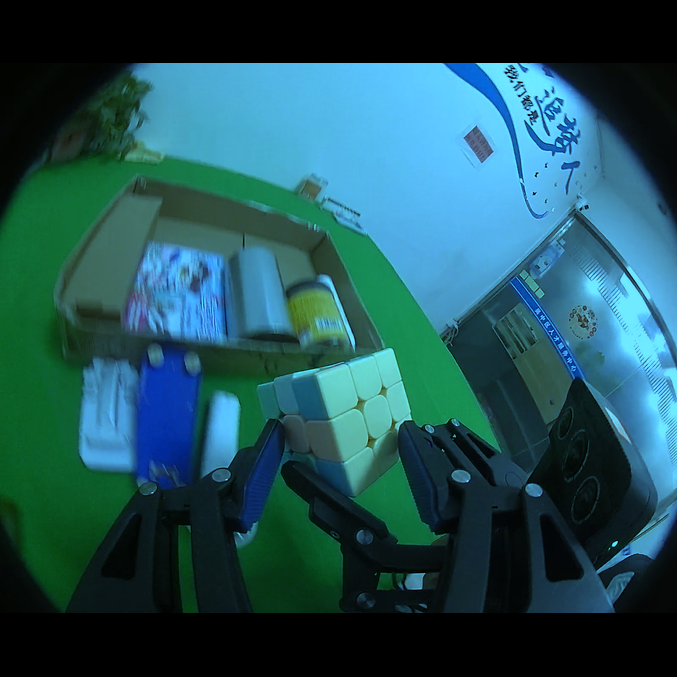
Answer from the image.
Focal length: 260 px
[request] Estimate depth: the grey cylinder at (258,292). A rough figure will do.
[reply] 0.30 m
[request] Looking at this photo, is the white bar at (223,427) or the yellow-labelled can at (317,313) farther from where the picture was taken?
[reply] The yellow-labelled can
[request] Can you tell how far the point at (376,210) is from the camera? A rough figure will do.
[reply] 1.12 m
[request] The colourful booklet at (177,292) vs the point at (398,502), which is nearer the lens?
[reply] The colourful booklet at (177,292)
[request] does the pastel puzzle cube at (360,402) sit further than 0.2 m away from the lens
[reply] No
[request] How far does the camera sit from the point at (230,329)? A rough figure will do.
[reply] 0.29 m
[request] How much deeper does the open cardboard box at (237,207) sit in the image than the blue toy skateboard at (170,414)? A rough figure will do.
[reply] 0.24 m
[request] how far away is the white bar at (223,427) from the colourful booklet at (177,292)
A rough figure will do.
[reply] 0.17 m
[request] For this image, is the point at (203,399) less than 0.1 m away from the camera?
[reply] No
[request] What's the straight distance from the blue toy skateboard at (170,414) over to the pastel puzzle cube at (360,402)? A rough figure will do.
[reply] 0.19 m
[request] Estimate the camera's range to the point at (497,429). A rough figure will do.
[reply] 2.14 m
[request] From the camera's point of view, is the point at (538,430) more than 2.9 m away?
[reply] No
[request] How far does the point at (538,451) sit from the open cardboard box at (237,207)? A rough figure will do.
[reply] 2.73 m
